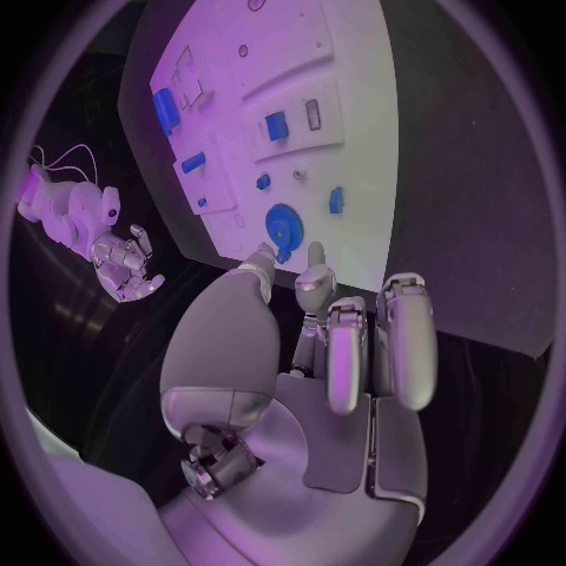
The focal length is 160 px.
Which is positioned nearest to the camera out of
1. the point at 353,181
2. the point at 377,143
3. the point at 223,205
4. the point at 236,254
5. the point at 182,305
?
the point at 377,143

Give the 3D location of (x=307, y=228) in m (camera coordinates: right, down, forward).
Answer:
(0.030, -0.064, 0.219)

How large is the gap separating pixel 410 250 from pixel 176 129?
1.350 feet

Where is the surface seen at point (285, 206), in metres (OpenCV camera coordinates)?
(0.000, -0.084, 0.207)

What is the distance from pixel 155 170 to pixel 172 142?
6.93 inches

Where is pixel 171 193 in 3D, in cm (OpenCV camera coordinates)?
(-31.8, -20.4, 35.3)

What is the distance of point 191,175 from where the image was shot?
247 millimetres

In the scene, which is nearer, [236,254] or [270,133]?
[270,133]

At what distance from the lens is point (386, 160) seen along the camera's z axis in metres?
0.12

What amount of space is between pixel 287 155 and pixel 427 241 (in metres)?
0.18

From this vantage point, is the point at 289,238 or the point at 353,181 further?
the point at 289,238

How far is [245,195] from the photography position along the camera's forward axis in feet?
0.77

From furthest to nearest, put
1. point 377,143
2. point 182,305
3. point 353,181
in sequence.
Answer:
point 182,305 > point 353,181 > point 377,143

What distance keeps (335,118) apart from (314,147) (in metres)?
0.04

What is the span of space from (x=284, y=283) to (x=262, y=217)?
12.2 centimetres

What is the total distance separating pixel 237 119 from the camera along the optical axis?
0.16 m

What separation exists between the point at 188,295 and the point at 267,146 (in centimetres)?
86.7

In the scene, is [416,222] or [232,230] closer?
[416,222]

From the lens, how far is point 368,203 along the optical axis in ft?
0.51

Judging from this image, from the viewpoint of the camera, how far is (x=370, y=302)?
0.785 ft

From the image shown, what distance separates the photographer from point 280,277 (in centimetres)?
32.8

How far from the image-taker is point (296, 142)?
14.4cm

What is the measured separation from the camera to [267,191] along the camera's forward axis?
0.21 metres
